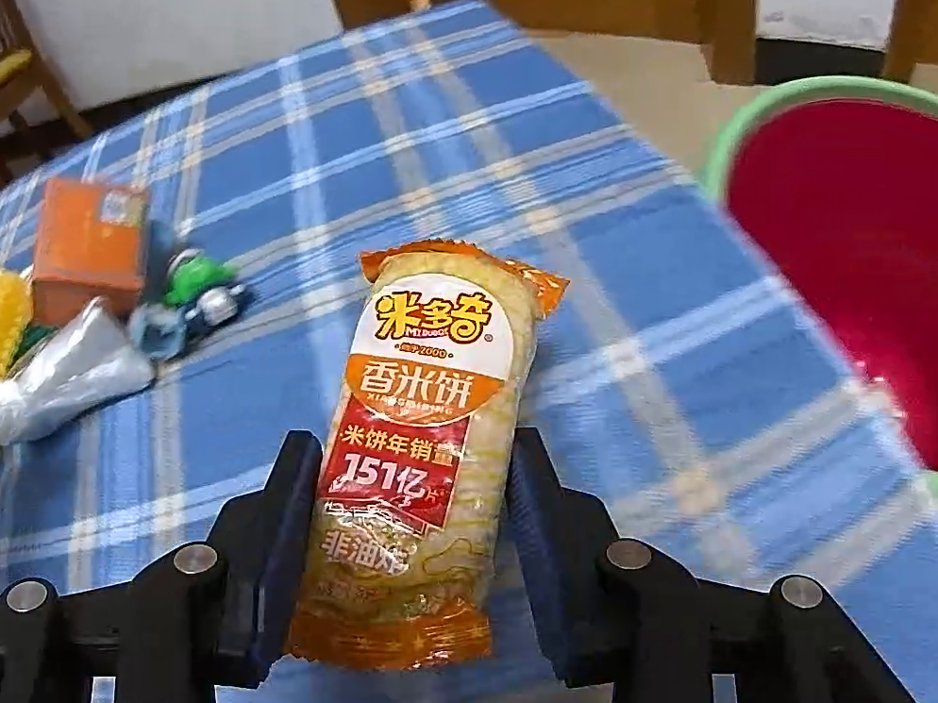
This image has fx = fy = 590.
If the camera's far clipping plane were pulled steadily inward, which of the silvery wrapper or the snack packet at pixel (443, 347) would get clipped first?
The silvery wrapper.
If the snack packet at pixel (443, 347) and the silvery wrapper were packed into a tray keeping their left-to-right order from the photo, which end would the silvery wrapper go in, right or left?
Left.
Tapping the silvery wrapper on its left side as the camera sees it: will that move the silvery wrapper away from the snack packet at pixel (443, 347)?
No.
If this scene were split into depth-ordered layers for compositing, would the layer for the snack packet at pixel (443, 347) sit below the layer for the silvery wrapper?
No.
